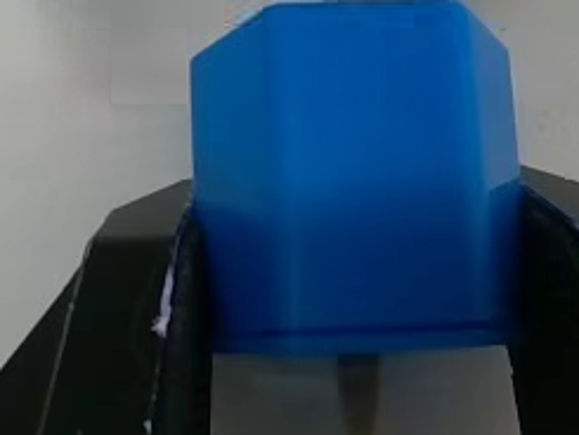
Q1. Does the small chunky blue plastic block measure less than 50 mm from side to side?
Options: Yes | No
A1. Yes

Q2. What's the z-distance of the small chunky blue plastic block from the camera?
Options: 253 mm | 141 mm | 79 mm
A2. 79 mm

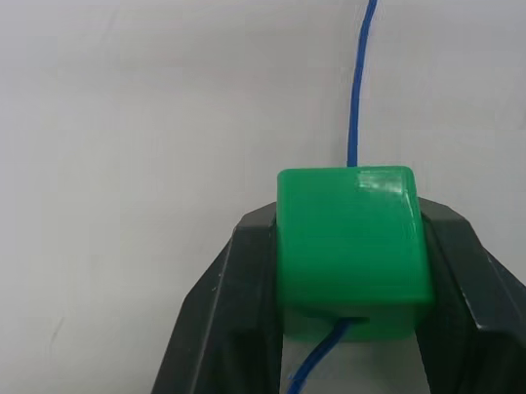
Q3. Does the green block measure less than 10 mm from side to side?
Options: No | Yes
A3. No

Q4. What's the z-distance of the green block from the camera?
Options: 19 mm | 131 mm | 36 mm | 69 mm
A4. 69 mm

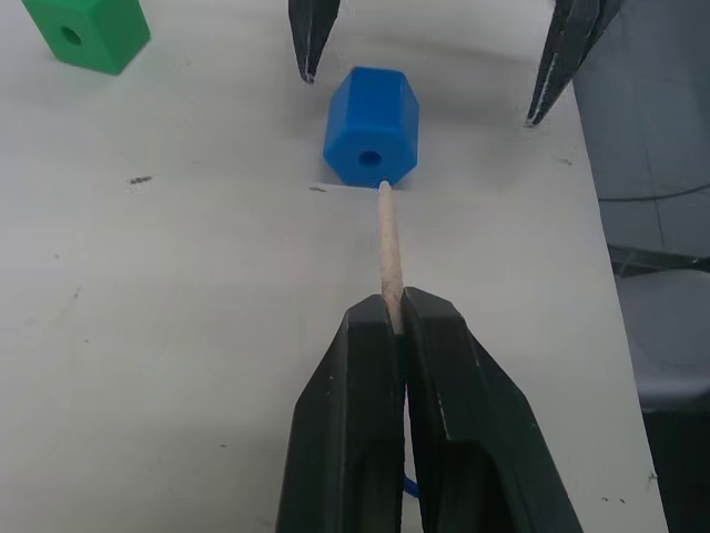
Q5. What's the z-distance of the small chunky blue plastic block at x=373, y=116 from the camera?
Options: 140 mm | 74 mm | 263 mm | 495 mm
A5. 140 mm

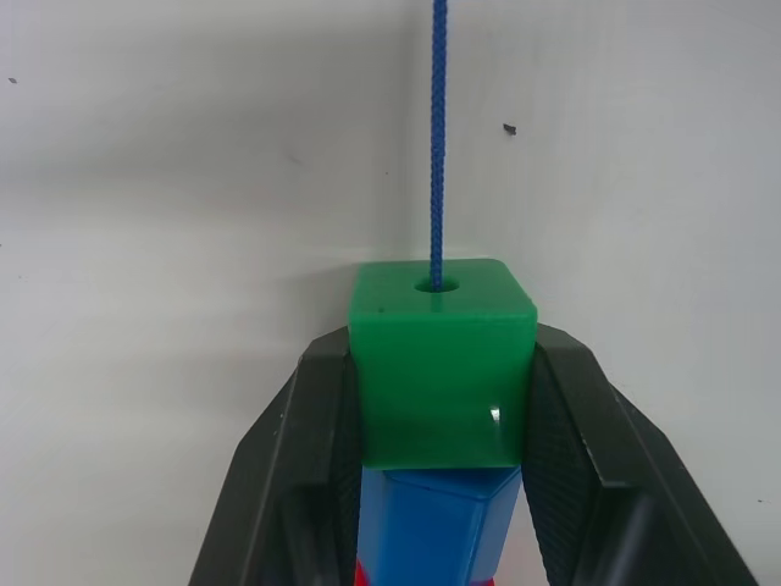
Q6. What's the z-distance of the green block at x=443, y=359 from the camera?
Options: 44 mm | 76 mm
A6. 76 mm

